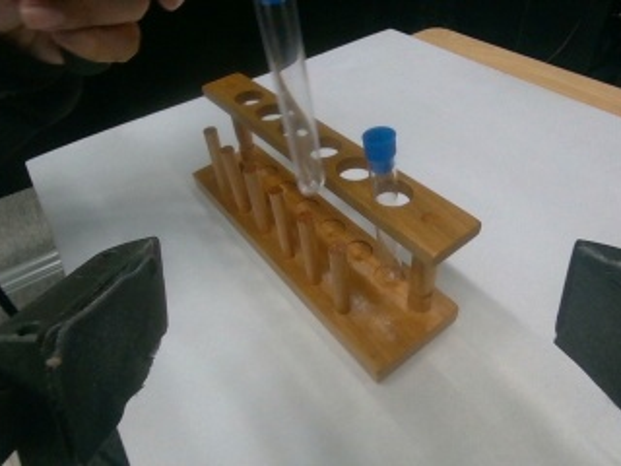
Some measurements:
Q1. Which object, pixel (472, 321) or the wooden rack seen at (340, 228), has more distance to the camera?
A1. The wooden rack seen at (340, 228)

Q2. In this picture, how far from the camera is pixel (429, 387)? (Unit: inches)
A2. ~9.3 inches

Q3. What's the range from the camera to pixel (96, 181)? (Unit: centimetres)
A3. ~40.6 centimetres

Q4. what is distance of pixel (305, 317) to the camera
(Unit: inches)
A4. ~10.9 inches

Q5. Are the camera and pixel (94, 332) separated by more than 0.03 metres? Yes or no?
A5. Yes

